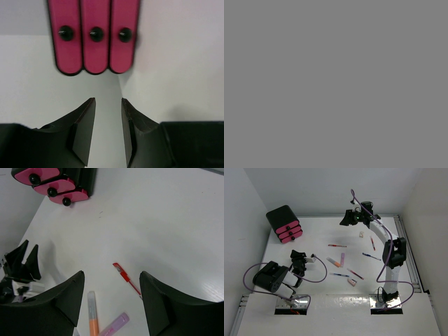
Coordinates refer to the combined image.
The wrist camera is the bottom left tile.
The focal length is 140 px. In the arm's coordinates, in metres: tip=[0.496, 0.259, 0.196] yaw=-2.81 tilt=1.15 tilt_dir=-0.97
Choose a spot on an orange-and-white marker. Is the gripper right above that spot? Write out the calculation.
Orange-and-white marker: pixel (92, 315)
Spot straight below the gripper: (157, 279)
Gap right in the image ≈ -0.183 m
Gap up in the image ≈ -0.098 m
Image right, in the arm's axes = (cos(yaw), sin(yaw)) = (cos(-2.81), sin(-2.81)) = (-0.946, -0.326)
Image up, in the arm's axes = (-sin(yaw), cos(yaw)) = (0.326, -0.946)
Move = gap right × image right + gap up × image up = -0.183 × (-0.946, -0.326) + (-0.098) × (0.326, -0.946) = (0.141, 0.152) m
New position = tip + move = (0.496, 0.259) + (0.141, 0.152) = (0.637, 0.411) m
Distance to move = √(0.141² + 0.152²) = 0.207 m
Lined up (within 0.02 m)? 0.207 ≥ 0.02, so no
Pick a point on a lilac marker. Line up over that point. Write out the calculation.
Lilac marker: pixel (115, 324)
Spot straight below the gripper: (157, 279)
Gap right in the image ≈ -0.107 m
Gap up in the image ≈ -0.111 m
Image right, in the arm's axes = (cos(yaw), sin(yaw)) = (cos(-2.81), sin(-2.81)) = (-0.946, -0.326)
Image up, in the arm's axes = (-sin(yaw), cos(yaw)) = (0.326, -0.946)
Move = gap right × image right + gap up × image up = -0.107 × (-0.946, -0.326) + (-0.111) × (0.326, -0.946) = (0.065, 0.140) m
New position = tip + move = (0.496, 0.259) + (0.065, 0.140) = (0.561, 0.399) m
Distance to move = √(0.065² + 0.140²) = 0.154 m
Already lined up (within 0.02 m)? 0.154 ≥ 0.02, so no
